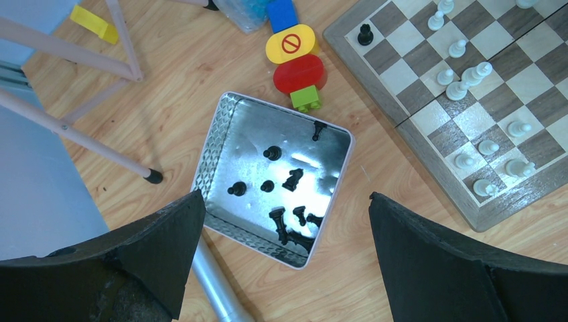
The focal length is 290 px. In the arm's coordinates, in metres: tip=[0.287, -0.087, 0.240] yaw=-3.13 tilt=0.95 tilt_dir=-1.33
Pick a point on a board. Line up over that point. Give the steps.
Board: at (515, 36)
Where the gripper would land: (334, 184)
Gap right in the image ≈ 0.181 m
Gap up in the image ≈ 0.154 m
Image right, in the arm's axes = (cos(yaw), sin(yaw)) = (cos(-3.13), sin(-3.13)) = (-1.000, -0.012)
Image up, in the arm's axes = (-sin(yaw), cos(yaw)) = (0.012, -1.000)
Move = gap right × image right + gap up × image up = 0.181 × (-1.000, -0.012) + 0.154 × (0.012, -1.000) = (-0.179, -0.156) m
Target = tip + move = (0.287, -0.087) + (-0.179, -0.156) = (0.108, -0.243) m
Length of the move = √((-0.179)² + (-0.156)²) = 0.237 m
Lined up already (within 0.02 m)? 0.237 ≥ 0.02, so no
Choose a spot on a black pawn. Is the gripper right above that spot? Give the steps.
Black pawn: at (366, 37)
Where the gripper would land: (334, 184)
Gap right in the image ≈ 0.033 m
Gap up in the image ≈ 0.165 m
Image right, in the arm's axes = (cos(yaw), sin(yaw)) = (cos(-3.13), sin(-3.13)) = (-1.000, -0.012)
Image up, in the arm's axes = (-sin(yaw), cos(yaw)) = (0.012, -1.000)
Move = gap right × image right + gap up × image up = 0.033 × (-1.000, -0.012) + 0.165 × (0.012, -1.000) = (-0.031, -0.165) m
Target = tip + move = (0.287, -0.087) + (-0.031, -0.165) = (0.256, -0.252) m
Length of the move = √((-0.031)² + (-0.165)²) = 0.168 m
Lined up (within 0.02 m)? 0.168 ≥ 0.02, so no
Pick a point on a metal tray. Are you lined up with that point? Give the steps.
Metal tray: at (253, 124)
Where the gripper would land: (334, 184)
Gap right in the image ≈ -0.116 m
Gap up in the image ≈ 0.076 m
Image right, in the arm's axes = (cos(yaw), sin(yaw)) = (cos(-3.13), sin(-3.13)) = (-1.000, -0.012)
Image up, in the arm's axes = (-sin(yaw), cos(yaw)) = (0.012, -1.000)
Move = gap right × image right + gap up × image up = -0.116 × (-1.000, -0.012) + 0.076 × (0.012, -1.000) = (0.117, -0.075) m
Target = tip + move = (0.287, -0.087) + (0.117, -0.075) = (0.404, -0.162) m
Length of the move = √(0.117² + (-0.075)²) = 0.139 m
Lined up (within 0.02 m)? 0.139 ≥ 0.02, so no
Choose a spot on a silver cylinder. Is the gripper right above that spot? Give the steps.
Silver cylinder: at (230, 310)
Where the gripper would land: (334, 184)
Gap right in the image ≈ -0.136 m
Gap up in the image ≈ -0.167 m
Image right, in the arm's axes = (cos(yaw), sin(yaw)) = (cos(-3.13), sin(-3.13)) = (-1.000, -0.012)
Image up, in the arm's axes = (-sin(yaw), cos(yaw)) = (0.012, -1.000)
Move = gap right × image right + gap up × image up = -0.136 × (-1.000, -0.012) + (-0.167) × (0.012, -1.000) = (0.134, 0.169) m
Target = tip + move = (0.287, -0.087) + (0.134, 0.169) = (0.421, 0.082) m
Length of the move = √(0.134² + 0.169²) = 0.216 m
Lined up (within 0.02 m)? 0.216 ≥ 0.02, so no
